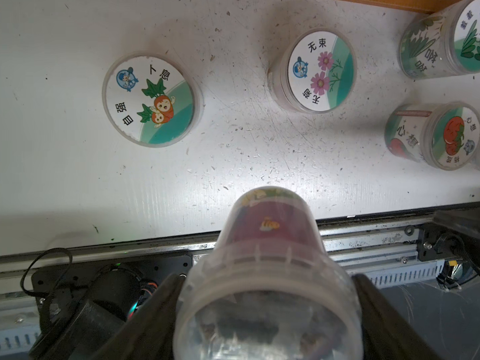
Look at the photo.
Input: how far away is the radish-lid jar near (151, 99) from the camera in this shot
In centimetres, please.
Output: Approx. 21.0 centimetres
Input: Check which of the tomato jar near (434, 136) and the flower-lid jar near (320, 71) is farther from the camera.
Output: The tomato jar
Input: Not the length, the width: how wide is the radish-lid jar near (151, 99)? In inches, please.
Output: Approx. 3.1 inches
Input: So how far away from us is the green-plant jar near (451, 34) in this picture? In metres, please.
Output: Approx. 0.264 metres
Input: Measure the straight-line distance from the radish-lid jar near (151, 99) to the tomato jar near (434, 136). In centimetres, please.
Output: Approx. 32.7 centimetres
